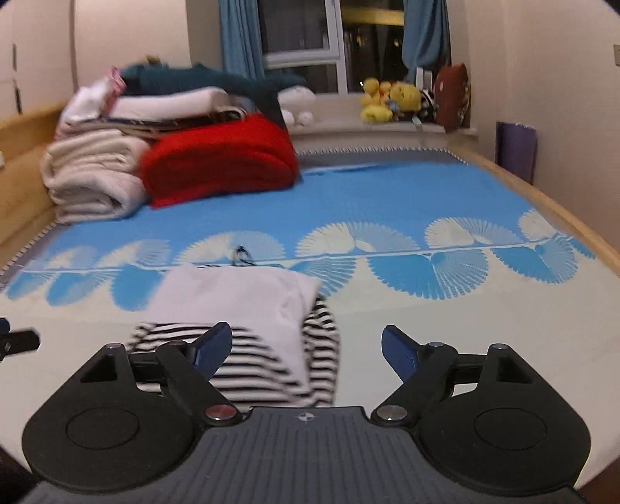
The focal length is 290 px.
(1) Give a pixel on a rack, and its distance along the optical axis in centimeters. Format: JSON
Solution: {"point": null, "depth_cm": null}
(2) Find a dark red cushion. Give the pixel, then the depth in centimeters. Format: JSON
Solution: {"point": [453, 97], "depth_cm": 118.2}
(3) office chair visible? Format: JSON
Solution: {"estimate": false}
